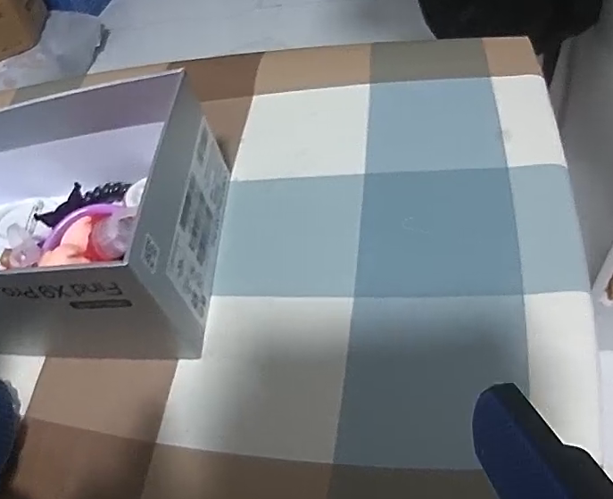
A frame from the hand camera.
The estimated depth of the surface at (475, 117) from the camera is 0.244 m.
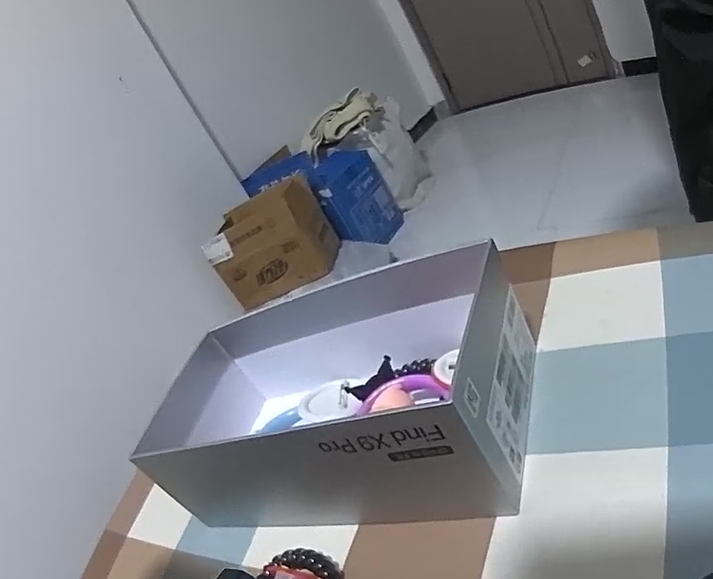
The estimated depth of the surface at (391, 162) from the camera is 1.587 m.
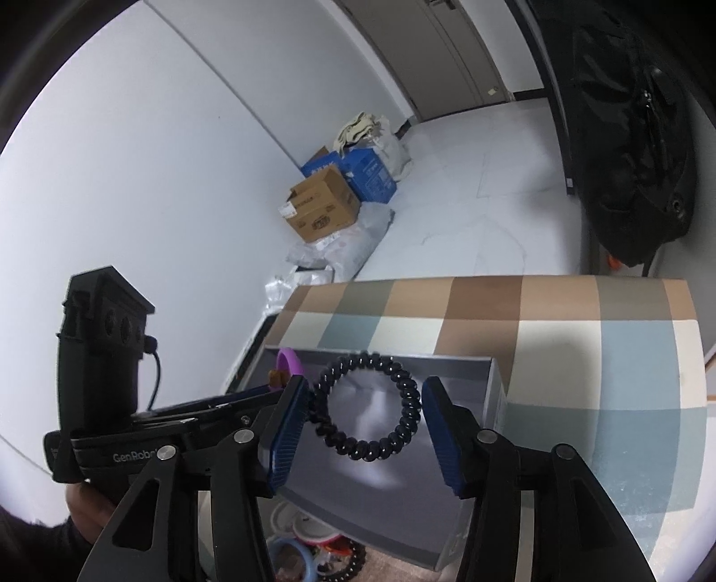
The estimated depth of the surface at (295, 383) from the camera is 0.106 m.
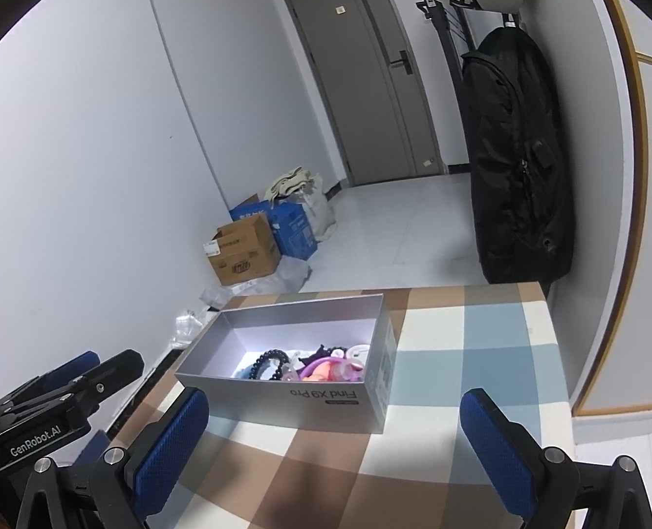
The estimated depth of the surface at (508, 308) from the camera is 0.258 m.
